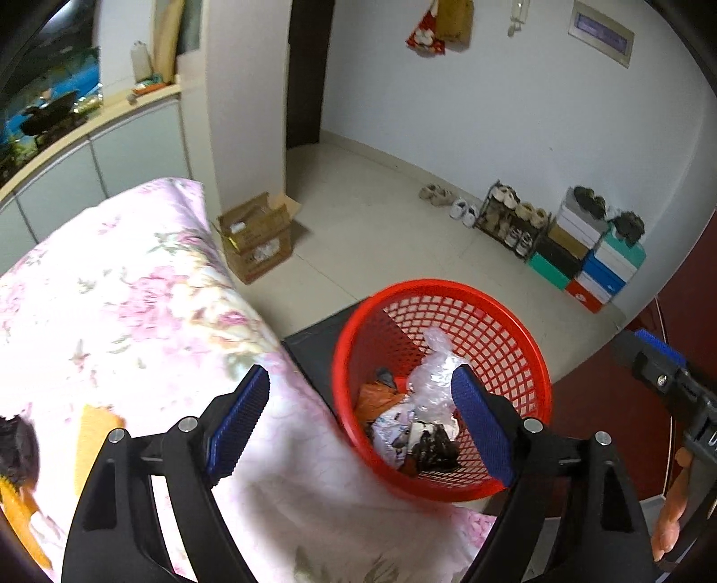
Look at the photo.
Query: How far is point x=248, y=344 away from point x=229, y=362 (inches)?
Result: About 0.9 inches
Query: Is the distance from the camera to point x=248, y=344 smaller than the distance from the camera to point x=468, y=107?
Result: Yes
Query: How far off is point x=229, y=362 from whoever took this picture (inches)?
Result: About 6.8 inches
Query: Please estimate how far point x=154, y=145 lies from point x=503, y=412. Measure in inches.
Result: About 48.3 inches
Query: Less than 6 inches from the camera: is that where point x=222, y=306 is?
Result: No
